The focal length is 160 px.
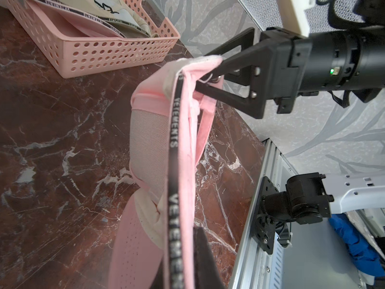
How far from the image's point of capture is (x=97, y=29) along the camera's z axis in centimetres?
24.3

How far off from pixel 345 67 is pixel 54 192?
0.352 meters

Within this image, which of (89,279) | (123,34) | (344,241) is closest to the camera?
(89,279)

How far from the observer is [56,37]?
0.717 ft

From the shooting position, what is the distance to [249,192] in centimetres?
44.7

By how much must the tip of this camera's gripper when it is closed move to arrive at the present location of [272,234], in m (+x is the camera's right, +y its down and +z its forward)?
(0.200, 0.158, 0.314)

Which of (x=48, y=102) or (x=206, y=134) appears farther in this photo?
(x=48, y=102)

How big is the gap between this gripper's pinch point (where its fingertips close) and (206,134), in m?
0.125

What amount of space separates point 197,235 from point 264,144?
2.201 feet

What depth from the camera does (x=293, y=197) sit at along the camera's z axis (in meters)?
0.364

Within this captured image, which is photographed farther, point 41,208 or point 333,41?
point 41,208

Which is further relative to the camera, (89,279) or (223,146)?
(223,146)

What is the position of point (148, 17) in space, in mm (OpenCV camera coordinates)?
(-119, -320, 433)

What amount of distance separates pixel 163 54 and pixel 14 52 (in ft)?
0.946

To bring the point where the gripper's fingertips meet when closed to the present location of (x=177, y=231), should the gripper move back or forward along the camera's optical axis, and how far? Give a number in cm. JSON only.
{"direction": "back", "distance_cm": 5.0}

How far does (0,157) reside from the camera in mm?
186

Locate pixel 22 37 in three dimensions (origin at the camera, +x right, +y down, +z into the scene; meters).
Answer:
(-0.282, -0.166, 0.259)

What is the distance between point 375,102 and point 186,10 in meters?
0.673

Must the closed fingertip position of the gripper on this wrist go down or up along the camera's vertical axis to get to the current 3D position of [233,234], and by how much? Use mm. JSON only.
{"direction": "down", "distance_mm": 130}

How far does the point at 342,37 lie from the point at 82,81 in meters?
0.371

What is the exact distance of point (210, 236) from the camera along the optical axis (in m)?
0.315

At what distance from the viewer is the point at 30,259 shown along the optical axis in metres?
0.168

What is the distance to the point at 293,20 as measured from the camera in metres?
0.145

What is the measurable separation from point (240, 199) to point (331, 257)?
44.6 centimetres

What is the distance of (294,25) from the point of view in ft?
0.489

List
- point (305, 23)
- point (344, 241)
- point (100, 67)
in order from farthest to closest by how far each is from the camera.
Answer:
point (344, 241) → point (100, 67) → point (305, 23)

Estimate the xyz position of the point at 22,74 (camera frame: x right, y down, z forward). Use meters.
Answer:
(-0.258, -0.099, 0.237)
